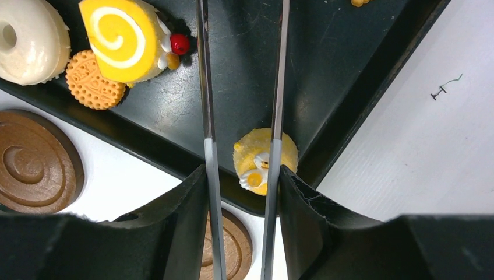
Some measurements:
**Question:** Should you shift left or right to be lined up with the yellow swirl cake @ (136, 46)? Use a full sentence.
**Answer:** With respect to the fingers, the yellow swirl cake @ (136, 46) is located on the left.

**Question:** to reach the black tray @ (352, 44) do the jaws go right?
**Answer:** Yes.

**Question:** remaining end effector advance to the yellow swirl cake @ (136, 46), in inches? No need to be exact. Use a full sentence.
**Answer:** The approach-axis offset between the TCP and the yellow swirl cake @ (136, 46) is 3 inches.

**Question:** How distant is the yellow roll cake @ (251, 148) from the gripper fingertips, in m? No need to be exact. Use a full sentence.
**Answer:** The gap from the gripper tips to the yellow roll cake @ (251, 148) is around 0.05 metres.

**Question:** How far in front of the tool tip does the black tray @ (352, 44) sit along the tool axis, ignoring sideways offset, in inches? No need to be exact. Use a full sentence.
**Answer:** The remaining forward travel before the fingers are even with the black tray @ (352, 44) is 4 inches.

